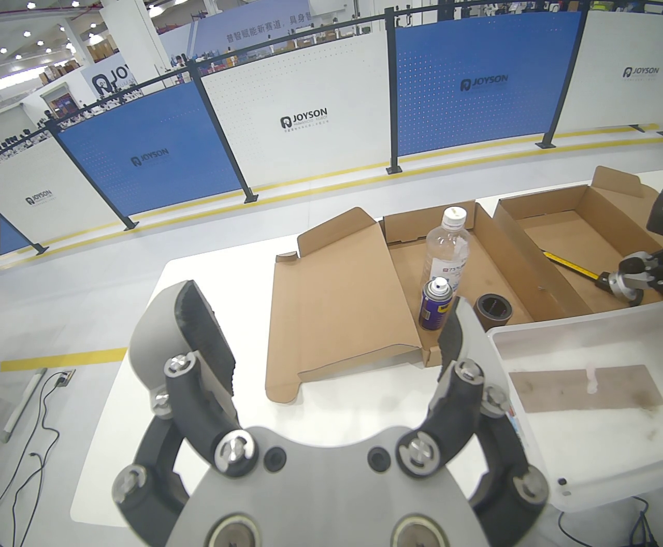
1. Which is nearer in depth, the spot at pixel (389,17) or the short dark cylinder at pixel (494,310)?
short dark cylinder at pixel (494,310)
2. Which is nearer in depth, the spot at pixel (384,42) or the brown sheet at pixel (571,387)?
brown sheet at pixel (571,387)
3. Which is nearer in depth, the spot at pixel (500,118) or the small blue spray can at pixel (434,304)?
small blue spray can at pixel (434,304)
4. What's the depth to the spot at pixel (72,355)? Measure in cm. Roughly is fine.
162
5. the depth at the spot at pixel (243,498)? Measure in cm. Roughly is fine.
5
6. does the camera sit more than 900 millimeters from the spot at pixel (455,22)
Yes.
